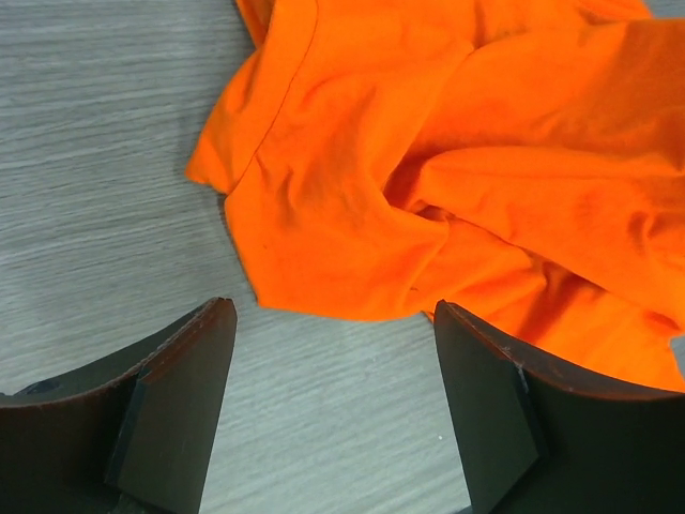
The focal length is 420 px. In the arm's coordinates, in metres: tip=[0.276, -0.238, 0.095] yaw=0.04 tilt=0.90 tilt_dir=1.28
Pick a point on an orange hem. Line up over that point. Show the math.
Orange hem: pixel (353, 268)
Where the gripper would land: (284, 290)
Error right in the image ≈ 0.034 m
Error up in the image ≈ 0.012 m
Image right, in the arm's axes = (cos(yaw), sin(yaw)) = (cos(0.04), sin(0.04)) = (0.999, 0.040)
Image up, in the arm's axes = (-sin(yaw), cos(yaw)) = (-0.040, 0.999)
Move = error right × image right + error up × image up = 0.034 × (0.999, 0.040) + 0.012 × (-0.040, 0.999) = (0.033, 0.013) m
New position = tip + move = (0.276, -0.238) + (0.033, 0.013) = (0.309, -0.225) m
Distance to move = √(0.033² + 0.013²) = 0.035 m
Lined up before the move (within 0.02 m)? 0.035 ≥ 0.02, so no
